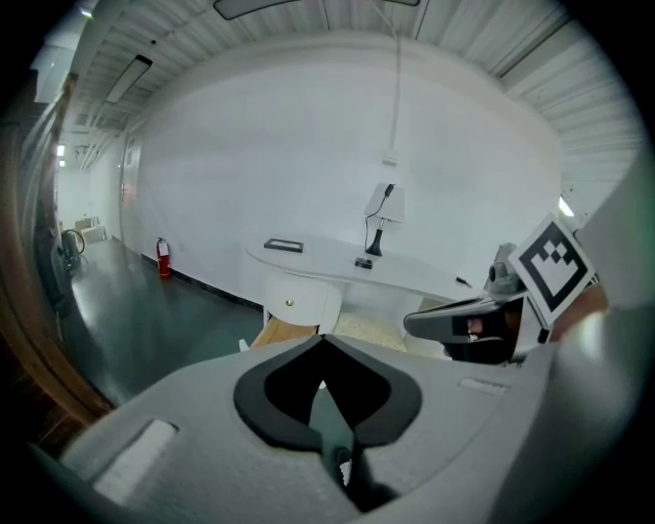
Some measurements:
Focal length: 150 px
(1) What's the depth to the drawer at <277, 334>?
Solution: It's about 73.1 cm away.
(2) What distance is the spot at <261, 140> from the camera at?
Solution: Roughly 88.5 cm from the viewpoint.
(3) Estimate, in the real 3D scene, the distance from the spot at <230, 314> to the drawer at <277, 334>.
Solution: 71.2 cm
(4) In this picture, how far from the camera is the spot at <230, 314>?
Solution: The depth is 115.7 cm.
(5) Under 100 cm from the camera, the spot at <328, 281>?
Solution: yes
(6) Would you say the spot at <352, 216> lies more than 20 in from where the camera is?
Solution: yes
